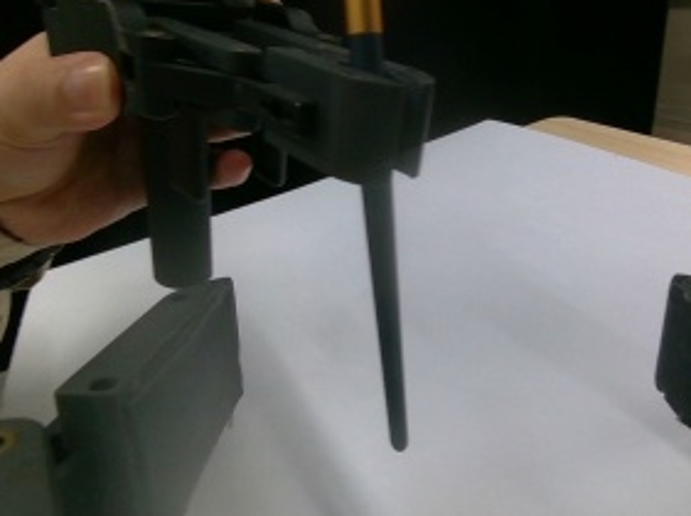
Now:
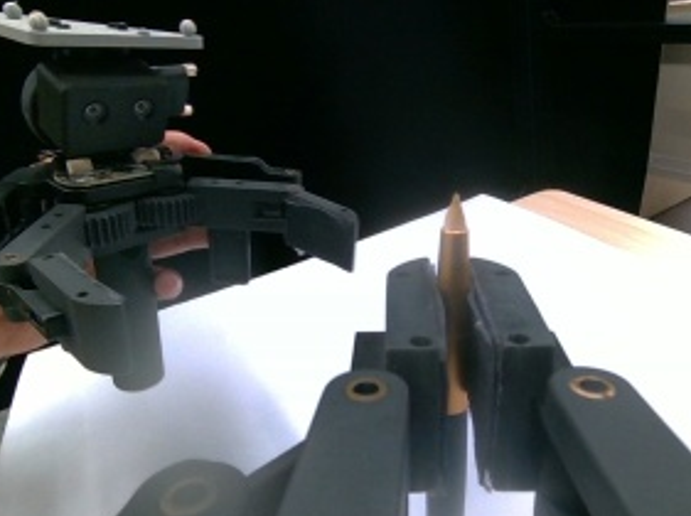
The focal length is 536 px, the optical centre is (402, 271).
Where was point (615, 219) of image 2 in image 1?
[625, 138]
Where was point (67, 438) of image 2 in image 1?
[84, 340]
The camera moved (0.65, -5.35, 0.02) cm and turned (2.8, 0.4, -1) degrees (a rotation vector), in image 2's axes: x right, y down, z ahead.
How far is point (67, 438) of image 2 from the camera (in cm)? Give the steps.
In image 1: (84, 340)
Lens distortion: small
Without the rotation = (84, 340) rotated by (-2.8, -0.4, 1) degrees = (75, 361)
Disparity in y = 361 - 438 = -77 px
Pixels from centre = 361 - 271 = 90 px
Depth = (focal length * move down - pixels from centre * move ahead) / disparity = (536 * (-5.35) - 90 * 0.02) / (-77) = (-2867.6 - 1.8) / (-77) = -2869.4 / (-77) = 37.3 cm
